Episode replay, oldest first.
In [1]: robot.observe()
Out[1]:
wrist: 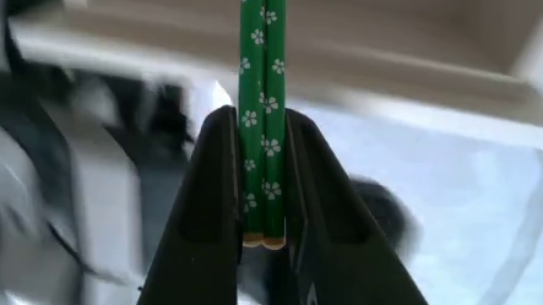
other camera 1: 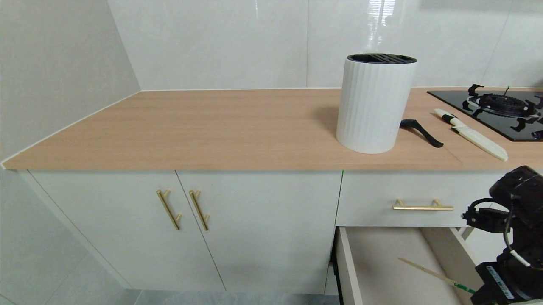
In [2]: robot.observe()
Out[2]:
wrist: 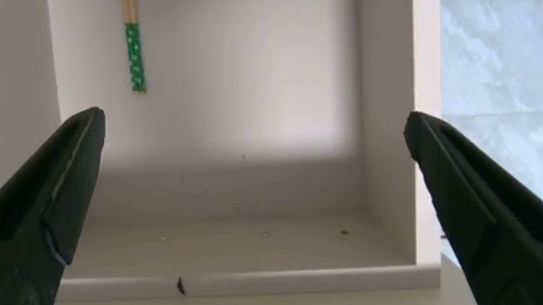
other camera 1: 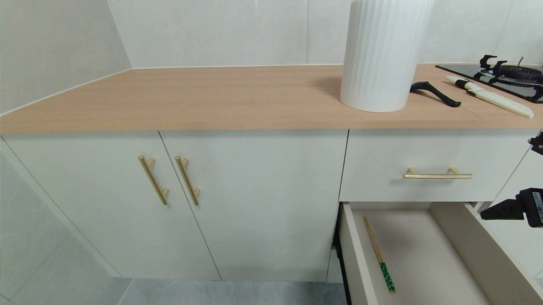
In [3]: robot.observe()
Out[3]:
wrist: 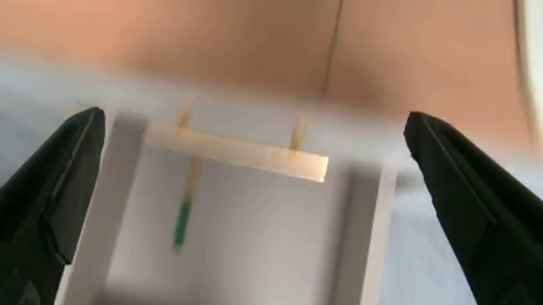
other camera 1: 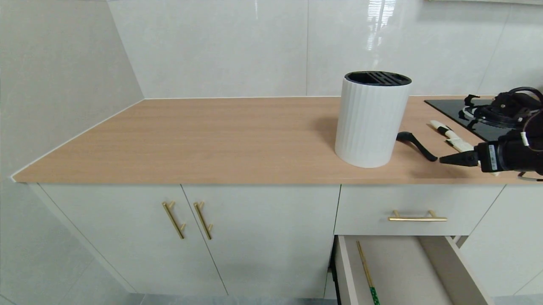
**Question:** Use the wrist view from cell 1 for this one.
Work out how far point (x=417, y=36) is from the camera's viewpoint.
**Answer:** 35.4 centimeters

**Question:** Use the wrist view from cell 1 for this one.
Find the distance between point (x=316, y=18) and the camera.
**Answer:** 34.4 centimeters

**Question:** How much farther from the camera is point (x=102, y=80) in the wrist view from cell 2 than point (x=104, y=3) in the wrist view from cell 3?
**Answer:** 20.6 centimeters

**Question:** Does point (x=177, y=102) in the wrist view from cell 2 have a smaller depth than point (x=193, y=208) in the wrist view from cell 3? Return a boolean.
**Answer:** True

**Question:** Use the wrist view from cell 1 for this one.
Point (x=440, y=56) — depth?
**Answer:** 32.4 centimeters

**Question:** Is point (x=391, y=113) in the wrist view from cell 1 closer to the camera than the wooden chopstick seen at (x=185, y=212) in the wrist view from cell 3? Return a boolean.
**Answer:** True

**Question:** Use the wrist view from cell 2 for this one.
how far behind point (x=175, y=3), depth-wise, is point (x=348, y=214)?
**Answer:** 5.5 centimeters

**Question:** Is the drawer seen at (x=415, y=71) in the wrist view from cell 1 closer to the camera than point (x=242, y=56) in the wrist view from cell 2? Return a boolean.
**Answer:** True

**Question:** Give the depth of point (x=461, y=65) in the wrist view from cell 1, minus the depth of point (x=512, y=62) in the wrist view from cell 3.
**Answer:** 12.6 centimeters

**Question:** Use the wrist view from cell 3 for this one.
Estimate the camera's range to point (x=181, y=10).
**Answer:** 17.8 centimeters

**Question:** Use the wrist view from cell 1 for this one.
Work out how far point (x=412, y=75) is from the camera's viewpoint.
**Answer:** 29.4 centimeters

